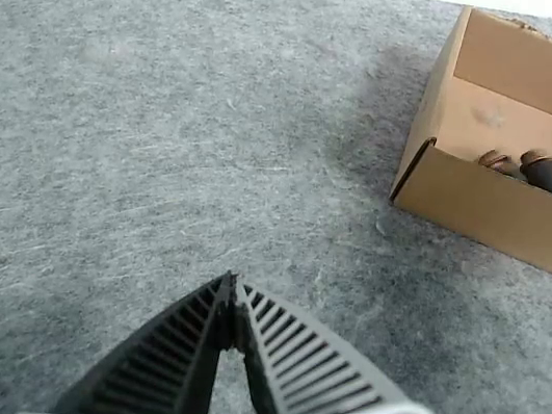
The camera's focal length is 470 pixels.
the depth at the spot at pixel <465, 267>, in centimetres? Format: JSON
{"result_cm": 24.5}
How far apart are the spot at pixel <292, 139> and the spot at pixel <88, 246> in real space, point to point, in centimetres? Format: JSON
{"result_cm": 13.2}
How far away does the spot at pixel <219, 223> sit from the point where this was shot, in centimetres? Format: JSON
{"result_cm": 23.2}
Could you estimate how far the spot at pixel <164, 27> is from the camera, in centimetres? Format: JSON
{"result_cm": 32.9}
